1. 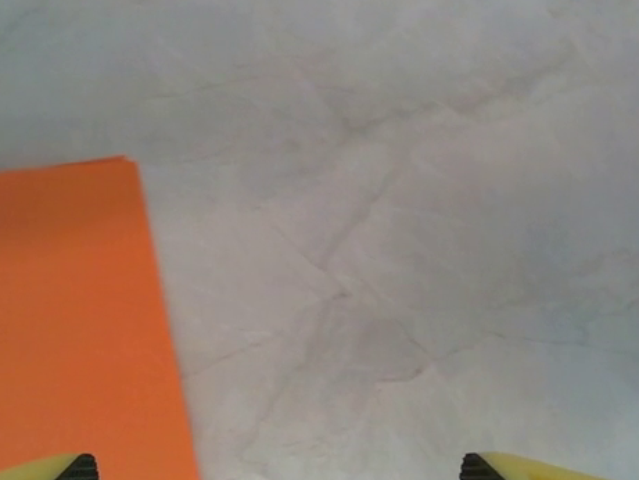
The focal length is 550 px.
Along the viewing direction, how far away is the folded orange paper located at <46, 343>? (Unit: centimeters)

21.4 cm

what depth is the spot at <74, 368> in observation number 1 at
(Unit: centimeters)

21.7 cm

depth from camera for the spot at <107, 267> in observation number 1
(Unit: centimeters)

22.7 cm

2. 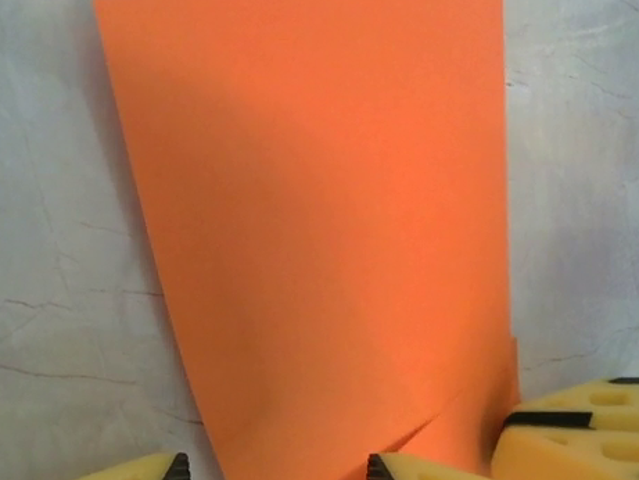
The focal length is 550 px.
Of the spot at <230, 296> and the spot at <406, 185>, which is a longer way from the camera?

the spot at <406, 185>

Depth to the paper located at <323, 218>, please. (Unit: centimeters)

10.9 cm

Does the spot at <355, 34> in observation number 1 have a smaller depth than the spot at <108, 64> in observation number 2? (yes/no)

no

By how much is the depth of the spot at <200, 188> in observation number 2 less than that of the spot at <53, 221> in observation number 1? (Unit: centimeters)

12.9 cm

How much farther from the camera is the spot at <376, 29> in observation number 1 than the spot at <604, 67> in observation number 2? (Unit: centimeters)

9.8 cm

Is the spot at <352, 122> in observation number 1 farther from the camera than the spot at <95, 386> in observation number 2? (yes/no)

yes

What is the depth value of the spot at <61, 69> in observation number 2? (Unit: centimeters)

8.0 cm

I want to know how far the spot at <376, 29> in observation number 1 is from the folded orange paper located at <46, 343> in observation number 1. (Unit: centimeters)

21.8 cm

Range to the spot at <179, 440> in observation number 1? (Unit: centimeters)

22.7 cm

